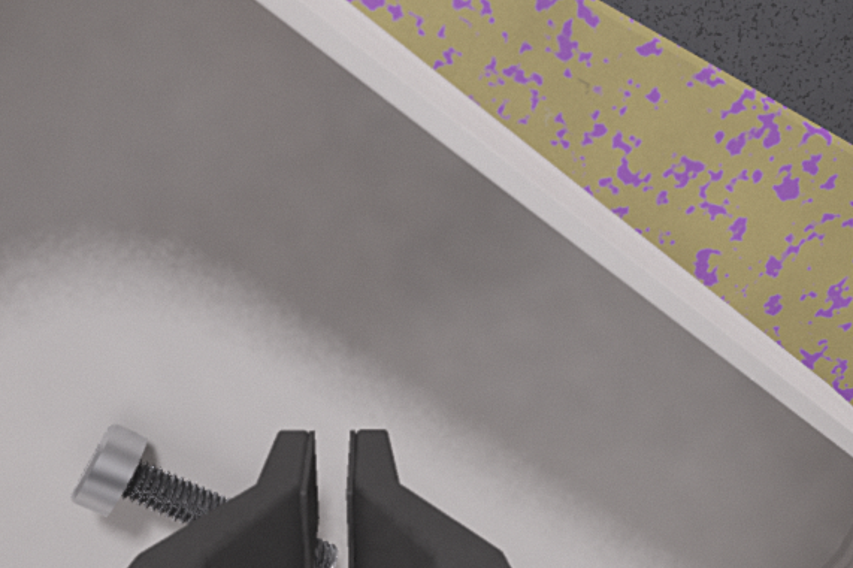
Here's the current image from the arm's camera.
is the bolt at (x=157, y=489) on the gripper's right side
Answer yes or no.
no
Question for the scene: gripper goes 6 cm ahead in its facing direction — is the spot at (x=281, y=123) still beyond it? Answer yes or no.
no
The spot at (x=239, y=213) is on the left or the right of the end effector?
left
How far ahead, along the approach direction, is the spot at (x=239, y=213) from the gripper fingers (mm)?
~27 mm
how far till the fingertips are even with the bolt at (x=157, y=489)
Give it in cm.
~1.6 cm
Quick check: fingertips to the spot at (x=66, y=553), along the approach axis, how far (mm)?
~28 mm
